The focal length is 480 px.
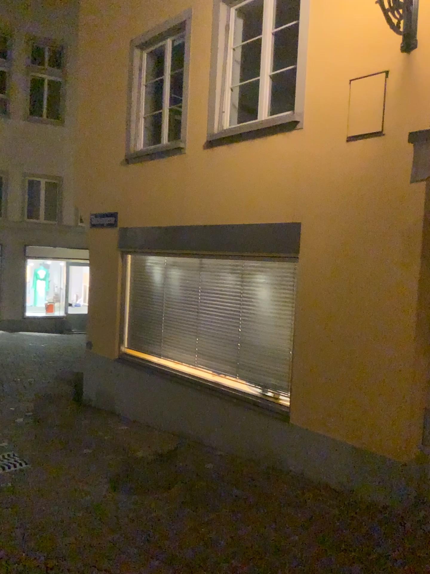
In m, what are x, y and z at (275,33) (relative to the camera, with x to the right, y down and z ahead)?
(0.60, -2.43, 4.69)

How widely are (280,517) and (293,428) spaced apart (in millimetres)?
963

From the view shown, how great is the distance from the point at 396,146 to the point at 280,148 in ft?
3.92

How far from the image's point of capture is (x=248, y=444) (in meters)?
4.79

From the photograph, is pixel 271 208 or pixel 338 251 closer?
pixel 338 251

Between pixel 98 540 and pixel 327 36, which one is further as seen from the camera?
pixel 327 36

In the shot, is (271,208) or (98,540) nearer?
(98,540)

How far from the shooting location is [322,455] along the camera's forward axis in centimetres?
414

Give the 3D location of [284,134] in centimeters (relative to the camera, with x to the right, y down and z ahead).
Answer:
(67, -138, 452)

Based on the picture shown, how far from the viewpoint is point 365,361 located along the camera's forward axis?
12.7 feet

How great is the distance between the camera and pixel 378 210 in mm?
3770

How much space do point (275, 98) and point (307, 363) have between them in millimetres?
2554

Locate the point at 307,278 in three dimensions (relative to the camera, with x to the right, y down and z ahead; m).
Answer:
(0.83, -0.02, 4.30)

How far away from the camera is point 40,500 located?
384 cm

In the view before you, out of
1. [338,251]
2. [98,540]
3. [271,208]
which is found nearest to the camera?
[98,540]

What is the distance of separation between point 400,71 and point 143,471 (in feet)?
12.9

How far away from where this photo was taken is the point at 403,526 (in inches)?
135

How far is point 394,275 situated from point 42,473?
3541 millimetres

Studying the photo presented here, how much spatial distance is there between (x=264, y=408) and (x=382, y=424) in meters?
1.29

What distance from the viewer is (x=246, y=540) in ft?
10.6

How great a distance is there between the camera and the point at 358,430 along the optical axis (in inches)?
154

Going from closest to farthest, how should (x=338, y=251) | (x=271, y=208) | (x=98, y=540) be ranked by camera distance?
(x=98, y=540) < (x=338, y=251) < (x=271, y=208)

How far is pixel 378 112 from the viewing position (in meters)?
3.78
